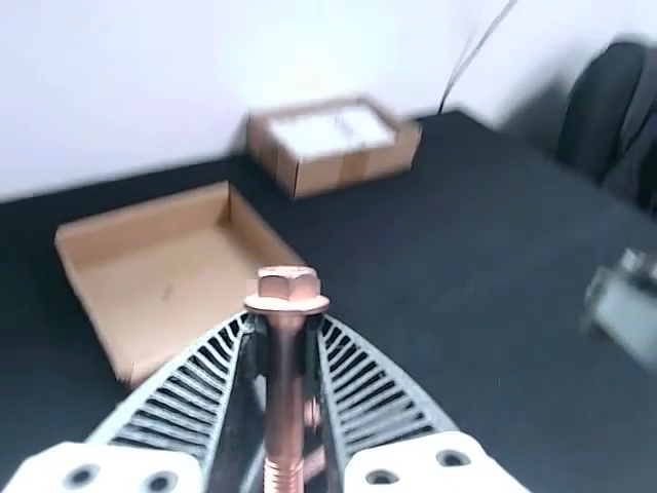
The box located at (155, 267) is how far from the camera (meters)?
0.460 meters.

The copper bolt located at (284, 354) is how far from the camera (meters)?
0.120 meters.

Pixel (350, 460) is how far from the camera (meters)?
0.078 meters.

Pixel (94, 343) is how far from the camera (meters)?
0.378 meters.

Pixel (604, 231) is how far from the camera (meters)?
0.723 meters.

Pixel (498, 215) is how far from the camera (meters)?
0.686 meters.

